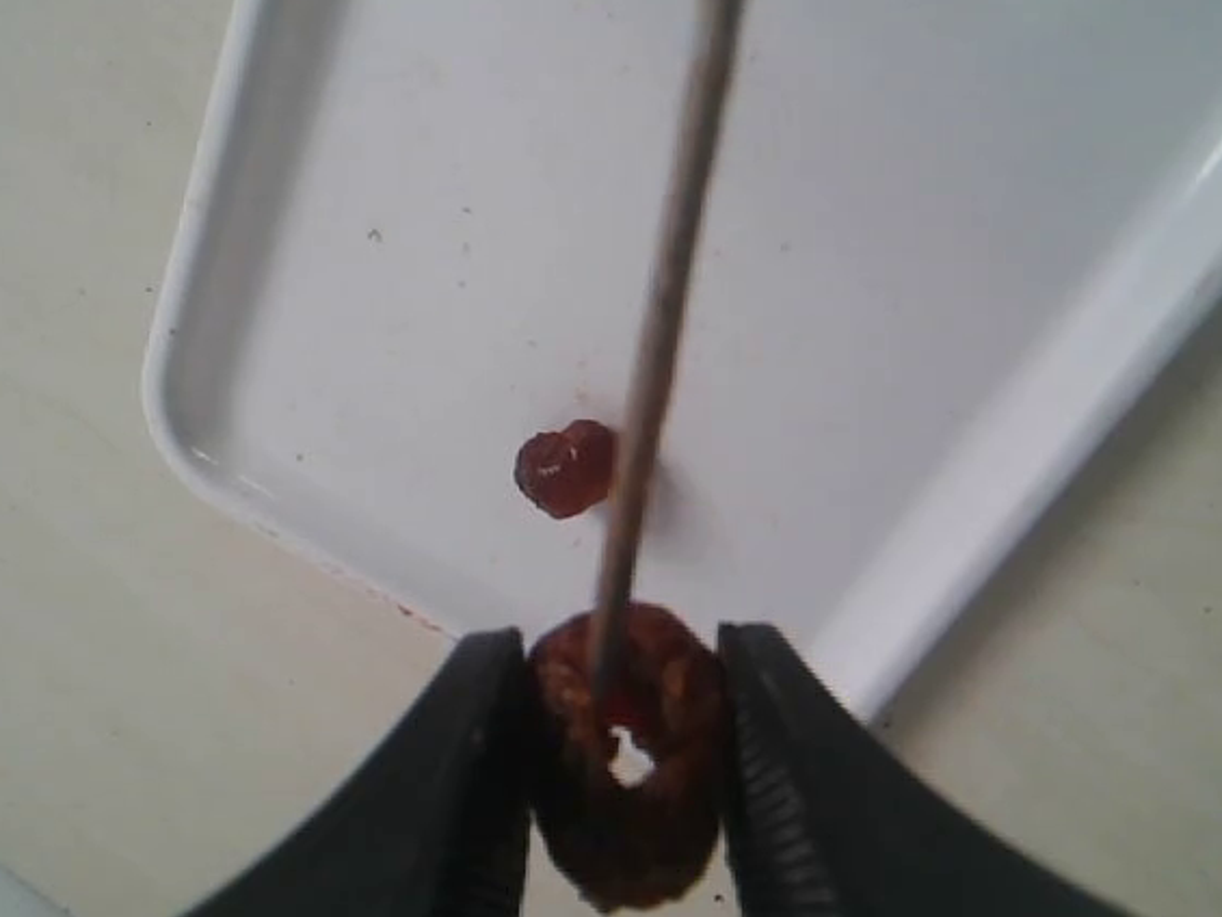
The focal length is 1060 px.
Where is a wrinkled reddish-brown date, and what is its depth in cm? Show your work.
Location: (634, 848)
Opposite edges: (532, 759), (722, 756)
Size in the image = √((722 - 532)² + (759 - 756)²) = 190 px
True size ≈ 1.9 cm
Depth = focal length × true size / size in the image = 1060 × 1.9 / 190 = 10.6 cm
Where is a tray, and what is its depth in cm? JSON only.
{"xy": [1004, 167], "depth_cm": 19.8}
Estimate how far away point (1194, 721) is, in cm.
23.1
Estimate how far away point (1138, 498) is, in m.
0.216
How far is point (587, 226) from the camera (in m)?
0.225
